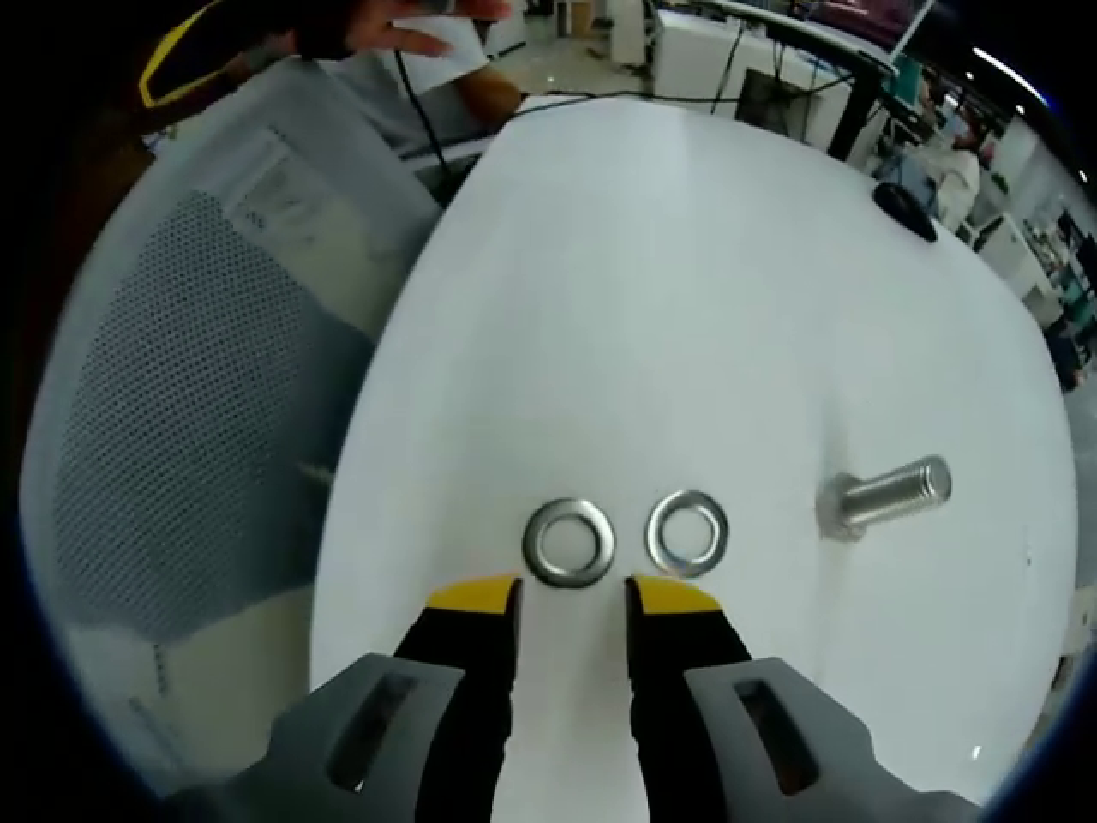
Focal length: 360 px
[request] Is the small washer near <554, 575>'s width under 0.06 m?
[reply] yes
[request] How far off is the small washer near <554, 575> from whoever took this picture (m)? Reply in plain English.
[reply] About 0.130 m from the camera.
